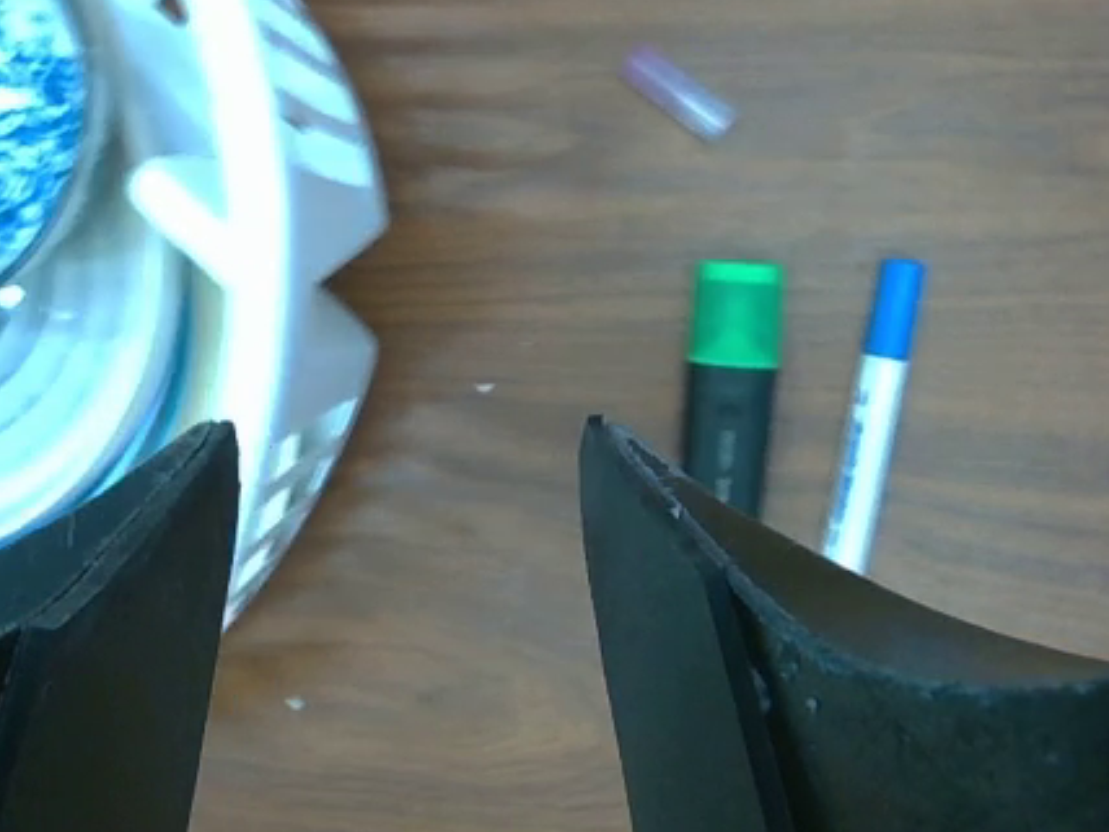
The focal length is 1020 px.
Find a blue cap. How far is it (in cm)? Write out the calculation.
Pixel: (897, 301)
Edges: (886, 355), (905, 261)
Size in the image = √((905 - 886)² + (355 - 261)²) = 96 px
Physical size ≈ 2.9 cm
Distance = focal length · physical size / size in the image = 1020 · 2.9 / 96 = 30.8 cm
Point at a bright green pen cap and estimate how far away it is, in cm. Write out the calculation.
Pixel: (737, 327)
Edges: (733, 365), (739, 262)
Size in the image = √((739 - 733)² + (365 - 262)²) = 103 px
Physical size ≈ 3.2 cm
Distance = focal length · physical size / size in the image = 1020 · 3.2 / 103 = 31.7 cm
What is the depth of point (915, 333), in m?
0.316
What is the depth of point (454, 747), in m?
0.363
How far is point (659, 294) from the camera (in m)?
0.337
